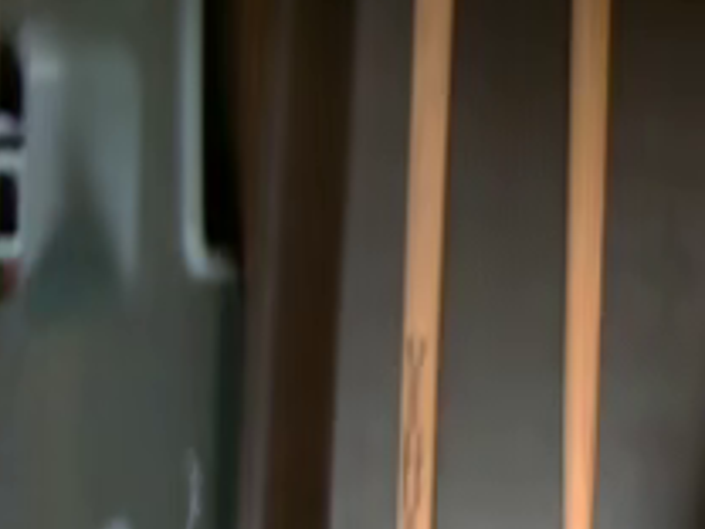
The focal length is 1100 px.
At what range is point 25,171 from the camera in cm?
16.2

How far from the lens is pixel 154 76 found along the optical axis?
17.9 centimetres

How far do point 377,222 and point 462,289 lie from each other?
21 millimetres

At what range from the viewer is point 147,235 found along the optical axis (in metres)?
0.179

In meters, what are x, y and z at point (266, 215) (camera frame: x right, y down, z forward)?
(-0.015, -0.009, 0.215)

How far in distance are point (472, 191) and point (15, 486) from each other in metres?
0.107

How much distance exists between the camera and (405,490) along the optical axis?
225mm

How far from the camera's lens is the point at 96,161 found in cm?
16.8

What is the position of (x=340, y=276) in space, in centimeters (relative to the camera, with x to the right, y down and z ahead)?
(-0.1, 0.2, 22.2)

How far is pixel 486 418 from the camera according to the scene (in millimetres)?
222

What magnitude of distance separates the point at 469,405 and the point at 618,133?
0.203 feet

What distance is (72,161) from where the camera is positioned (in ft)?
0.543

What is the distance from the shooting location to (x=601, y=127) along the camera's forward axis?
0.702 feet

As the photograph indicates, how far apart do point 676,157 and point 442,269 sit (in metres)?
0.052

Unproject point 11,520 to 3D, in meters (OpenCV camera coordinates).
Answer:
(-0.038, 0.030, 0.140)

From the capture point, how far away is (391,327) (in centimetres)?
22.2

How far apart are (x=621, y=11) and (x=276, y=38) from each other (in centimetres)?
6.6
